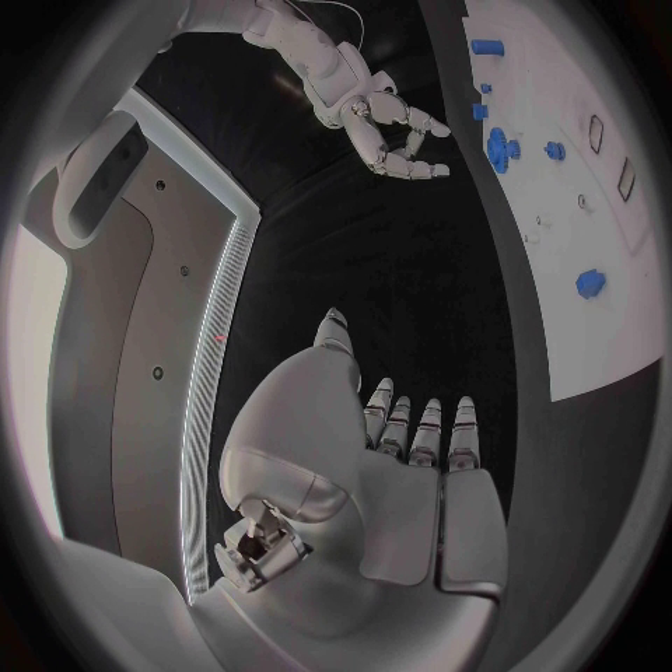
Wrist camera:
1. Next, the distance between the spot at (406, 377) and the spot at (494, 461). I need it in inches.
I get 12.4 inches.
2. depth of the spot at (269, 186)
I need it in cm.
About 142.6 centimetres from the camera.
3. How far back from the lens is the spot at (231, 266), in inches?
I'd estimate 51.8 inches.
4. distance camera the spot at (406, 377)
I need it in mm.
It's 538 millimetres away.
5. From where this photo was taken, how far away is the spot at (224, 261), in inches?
Roughly 50.9 inches.
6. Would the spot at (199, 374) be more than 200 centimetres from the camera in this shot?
no
